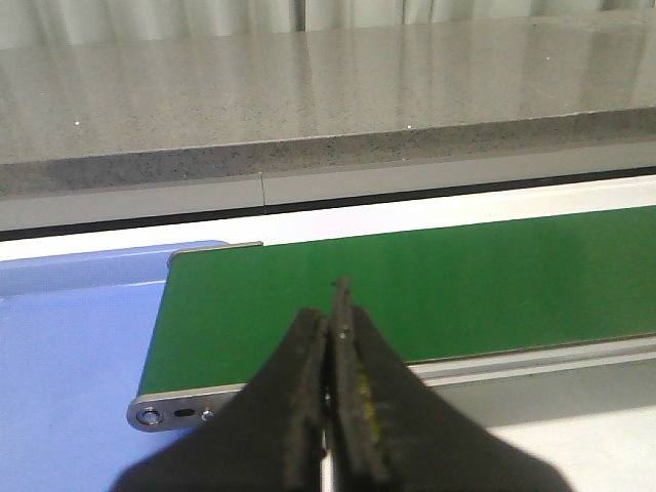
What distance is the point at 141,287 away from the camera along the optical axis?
0.49m

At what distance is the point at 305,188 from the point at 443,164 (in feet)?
0.56

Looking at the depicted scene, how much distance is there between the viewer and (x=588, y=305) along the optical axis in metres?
0.35

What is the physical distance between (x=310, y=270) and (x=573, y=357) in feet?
0.63

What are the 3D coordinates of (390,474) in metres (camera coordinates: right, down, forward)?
(0.007, 0.030, 0.060)

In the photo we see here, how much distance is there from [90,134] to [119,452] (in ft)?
1.28

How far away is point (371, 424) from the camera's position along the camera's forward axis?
2.79 inches

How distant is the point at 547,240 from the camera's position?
418 millimetres

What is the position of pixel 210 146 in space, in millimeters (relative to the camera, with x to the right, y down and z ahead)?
(-131, -85, 557)

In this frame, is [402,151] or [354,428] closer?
[354,428]

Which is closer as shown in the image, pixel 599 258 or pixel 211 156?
pixel 599 258

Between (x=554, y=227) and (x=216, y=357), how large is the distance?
29.9 centimetres

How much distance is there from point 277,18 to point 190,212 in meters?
0.66

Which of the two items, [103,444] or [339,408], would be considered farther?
[103,444]

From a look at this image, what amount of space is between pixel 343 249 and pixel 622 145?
1.436 feet

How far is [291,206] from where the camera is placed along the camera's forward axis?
621 mm

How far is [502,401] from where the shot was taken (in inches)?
14.56

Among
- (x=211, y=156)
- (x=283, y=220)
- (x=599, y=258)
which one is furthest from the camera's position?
(x=283, y=220)

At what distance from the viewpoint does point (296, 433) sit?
69 mm

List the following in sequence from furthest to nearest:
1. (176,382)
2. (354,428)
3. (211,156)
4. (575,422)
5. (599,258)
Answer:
(211,156)
(599,258)
(575,422)
(176,382)
(354,428)

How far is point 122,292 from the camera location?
484mm

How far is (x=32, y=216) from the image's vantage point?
1.890 feet

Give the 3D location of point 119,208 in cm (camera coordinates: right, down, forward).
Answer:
(-24.4, -1.7, 58.8)
